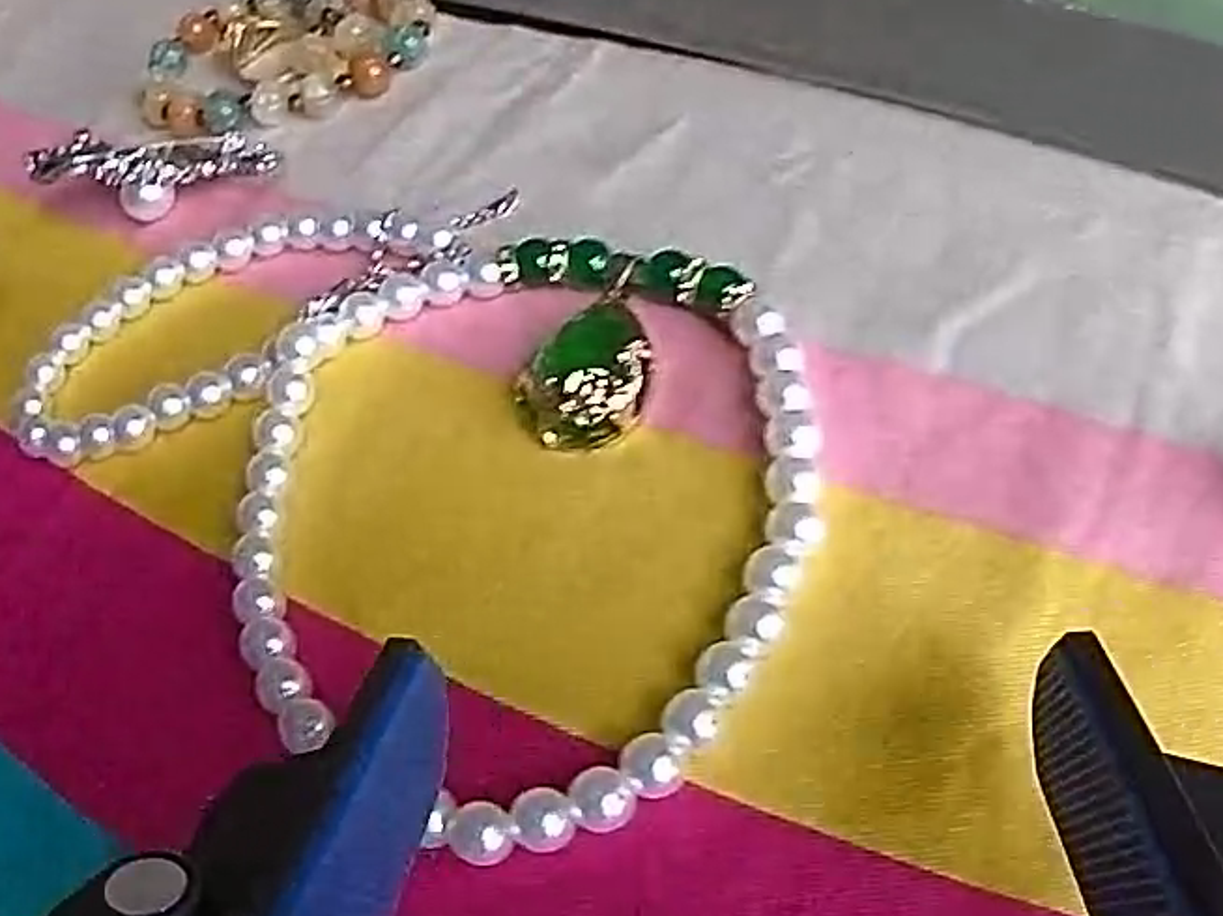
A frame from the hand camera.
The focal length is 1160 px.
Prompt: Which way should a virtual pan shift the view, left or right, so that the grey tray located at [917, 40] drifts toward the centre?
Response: right

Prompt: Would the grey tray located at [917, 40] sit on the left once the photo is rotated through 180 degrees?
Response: yes

